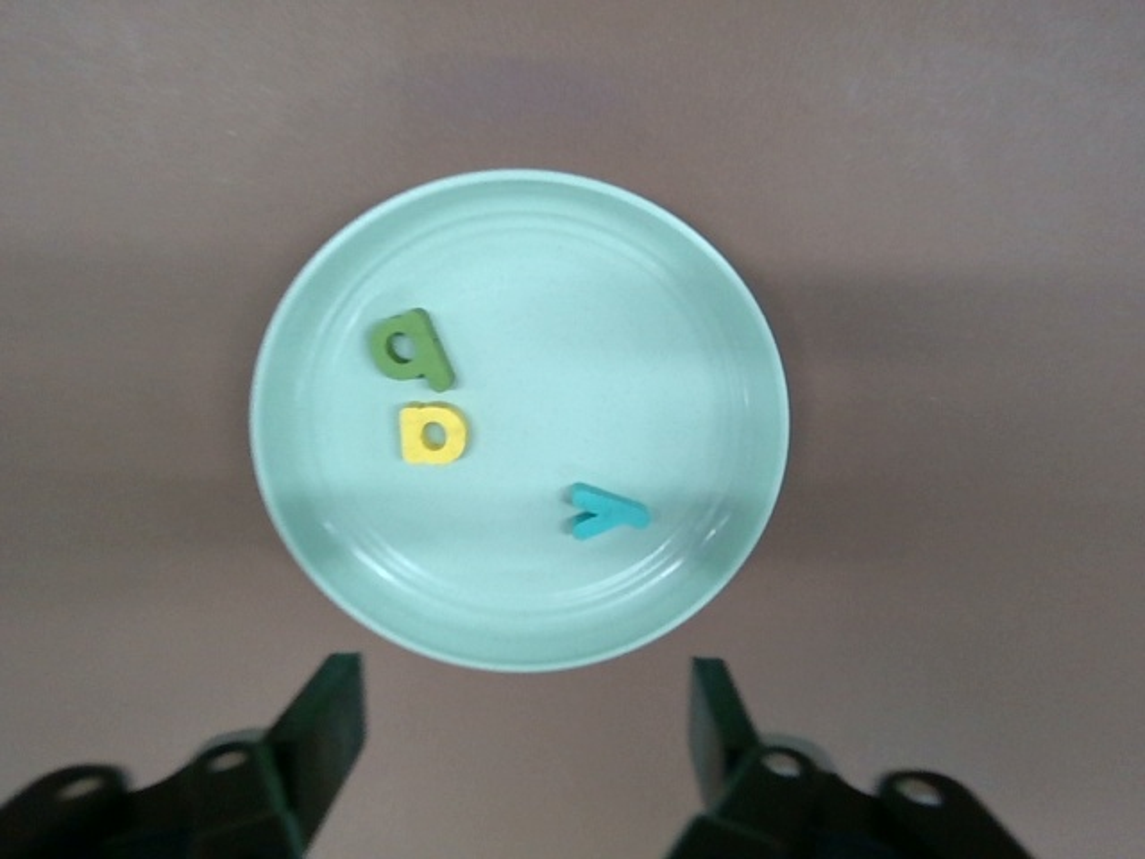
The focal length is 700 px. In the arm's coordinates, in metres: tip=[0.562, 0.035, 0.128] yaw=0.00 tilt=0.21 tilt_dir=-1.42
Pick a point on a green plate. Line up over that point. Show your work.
Green plate: at (614, 357)
Spot straight below the gripper: (536, 479)
Error right in the picture: about 0.032 m
Error up in the picture: about 0.051 m
Picture right, in the arm's axes = (cos(yaw), sin(yaw)) = (cos(0.00), sin(0.00)) = (1.000, 0.000)
Picture up, in the arm's axes = (-sin(yaw), cos(yaw)) = (0.000, 1.000)
Move = error right * picture right + error up * picture up = 0.032 * (1.000, 0.000) + 0.051 * (0.000, 1.000) = (0.032, 0.051) m
New position = tip + move = (0.562, 0.035) + (0.032, 0.051) = (0.594, 0.086) m
Distance to move = sqrt(0.032^2 + 0.051^2) = 0.060 m
Lined up to begin with (within 0.02 m)? 0.060 >= 0.02, so no
